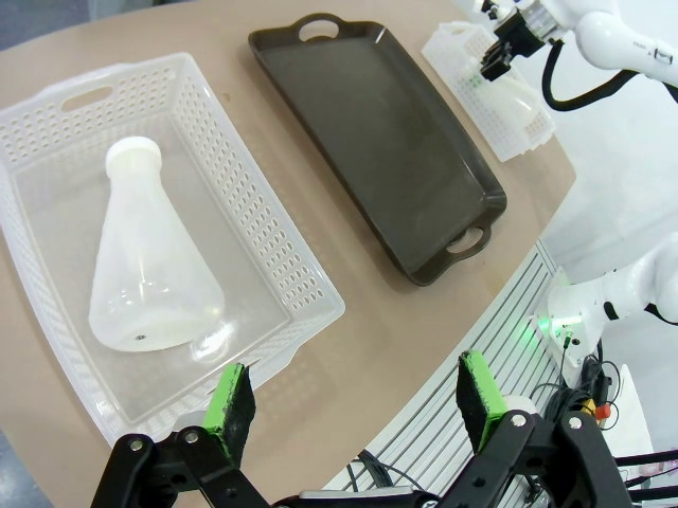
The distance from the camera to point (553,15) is 471 millimeters.
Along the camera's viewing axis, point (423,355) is 436 millimeters out.
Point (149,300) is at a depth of 221 millimeters.
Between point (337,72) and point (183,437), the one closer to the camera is point (183,437).
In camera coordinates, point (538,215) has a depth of 678 millimeters.
